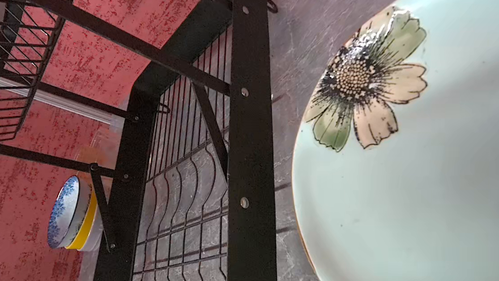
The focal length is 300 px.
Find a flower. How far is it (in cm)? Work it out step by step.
Pixel: (368, 80)
Edges: (333, 57), (404, 103)
Apparent span = √((404 - 333)² + (103 - 57)²) = 85 px
True span ≈ 6.2 cm
Depth = focal length × true span / apparent span = 300 × 6.2 / 85 = 21.9 cm
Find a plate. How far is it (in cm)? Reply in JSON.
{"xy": [490, 160], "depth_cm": 15.9}
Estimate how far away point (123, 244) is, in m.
0.406
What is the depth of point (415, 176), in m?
0.180
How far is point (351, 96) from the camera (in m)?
0.222
